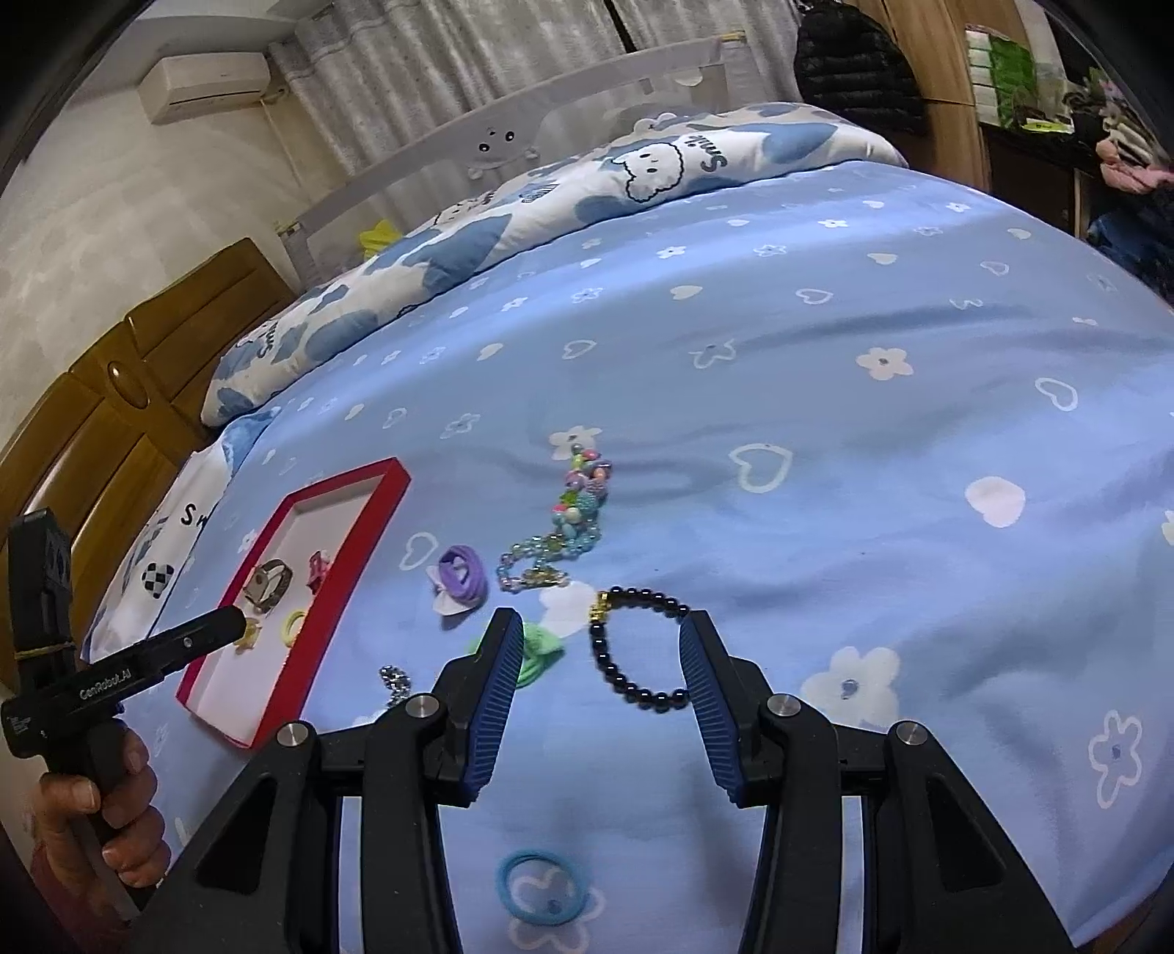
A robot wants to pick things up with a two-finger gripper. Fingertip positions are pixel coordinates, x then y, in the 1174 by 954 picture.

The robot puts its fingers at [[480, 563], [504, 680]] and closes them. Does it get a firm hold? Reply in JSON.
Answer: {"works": false, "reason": "finger_hits_object"}

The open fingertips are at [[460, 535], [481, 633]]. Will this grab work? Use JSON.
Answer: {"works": true}

